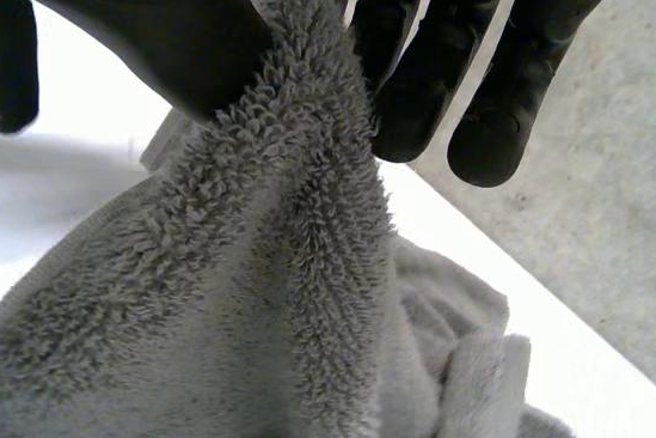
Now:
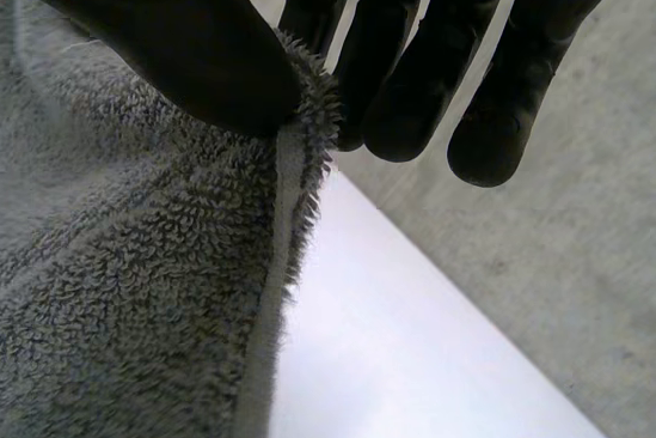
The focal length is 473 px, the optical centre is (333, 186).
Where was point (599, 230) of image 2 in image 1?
[630, 155]
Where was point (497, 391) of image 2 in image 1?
[529, 328]
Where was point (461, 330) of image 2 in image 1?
[487, 269]
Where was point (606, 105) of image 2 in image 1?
[638, 19]
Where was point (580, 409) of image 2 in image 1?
[611, 344]
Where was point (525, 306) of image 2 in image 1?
[551, 242]
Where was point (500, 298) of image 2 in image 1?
[523, 235]
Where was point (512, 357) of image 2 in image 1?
[539, 294]
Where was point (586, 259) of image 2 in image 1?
[616, 187]
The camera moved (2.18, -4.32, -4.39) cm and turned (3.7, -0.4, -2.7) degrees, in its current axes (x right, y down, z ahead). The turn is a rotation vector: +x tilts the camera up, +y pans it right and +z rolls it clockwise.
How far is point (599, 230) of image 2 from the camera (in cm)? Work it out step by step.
Same point in image 1: (630, 155)
Lens distortion: small
Corrected for the turn = (630, 155) rotated by (-3.7, 0.4, 2.7) degrees = (635, 200)
Parallax in x = 635 - 599 = 36 px
Pixels from centre = 635 - 333 = 302 px
Depth = (focal length * move right - pixels from centre * move ahead) / parallax = (473 * 2.18 - 302 * (-4.39)) / 36 = (1031.14 - (-1325.78)) / 36 = 2356.92 / 36 = 65.5 cm
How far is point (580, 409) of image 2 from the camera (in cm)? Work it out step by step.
Same point in image 1: (611, 344)
Lens distortion: small
Corrected for the turn = (611, 344) rotated by (-3.7, 0.4, 2.7) degrees = (614, 393)
Parallax in x = 614 - 580 = 34 px
Pixels from centre = 614 - 333 = 281 px
Depth = (focal length * move right - pixels from centre * move ahead) / parallax = (473 * 2.18 - 281 * (-4.39)) / 34 = (1031.14 - (-1233.59)) / 34 = 2264.73 / 34 = 66.6 cm
